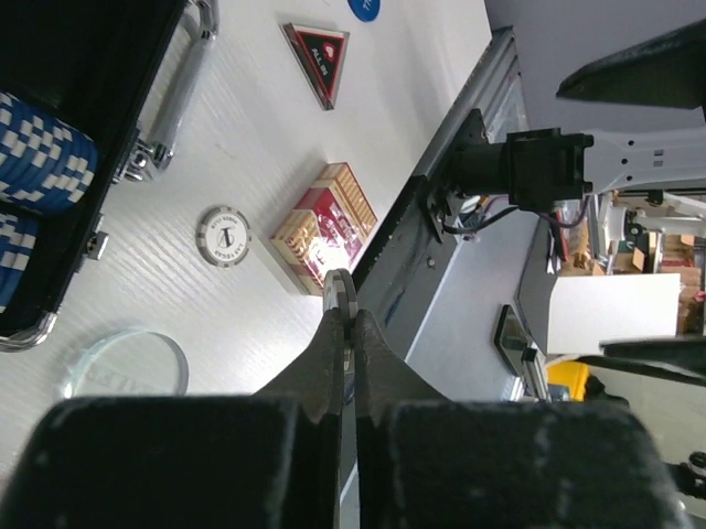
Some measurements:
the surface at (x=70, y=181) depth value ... 171 millimeters
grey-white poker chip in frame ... yes
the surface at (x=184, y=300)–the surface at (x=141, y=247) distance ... 42 millimeters
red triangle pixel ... (x=318, y=49)
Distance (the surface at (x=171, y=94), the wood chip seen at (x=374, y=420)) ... can't see any wood chip
